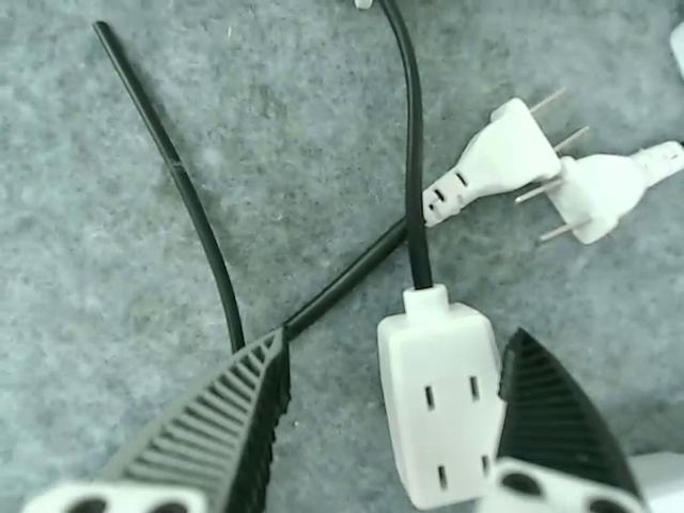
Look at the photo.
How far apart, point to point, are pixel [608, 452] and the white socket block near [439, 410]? About 1.9 inches.
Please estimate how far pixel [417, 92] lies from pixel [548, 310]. About 3.0 inches.
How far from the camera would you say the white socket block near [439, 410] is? About 4.9 inches.
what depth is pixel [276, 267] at About 5.4 inches.
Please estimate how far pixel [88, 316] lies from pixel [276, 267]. About 2.1 inches.
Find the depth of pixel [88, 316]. About 5.3 inches.
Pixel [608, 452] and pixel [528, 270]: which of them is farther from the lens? Pixel [528, 270].
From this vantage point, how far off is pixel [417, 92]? About 5.4 inches.
